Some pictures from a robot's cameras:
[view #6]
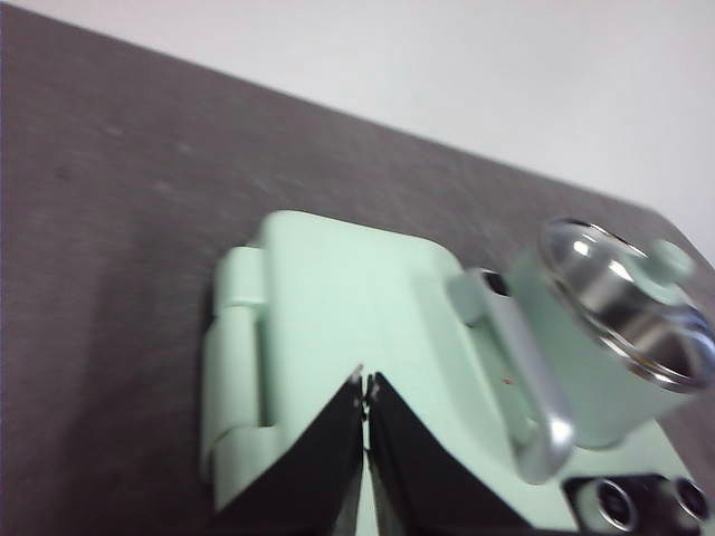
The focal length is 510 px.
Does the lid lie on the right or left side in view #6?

right

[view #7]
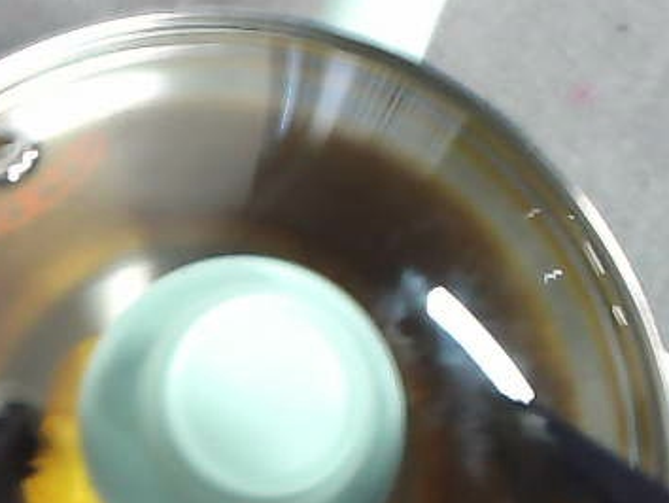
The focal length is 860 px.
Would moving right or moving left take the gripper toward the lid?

left

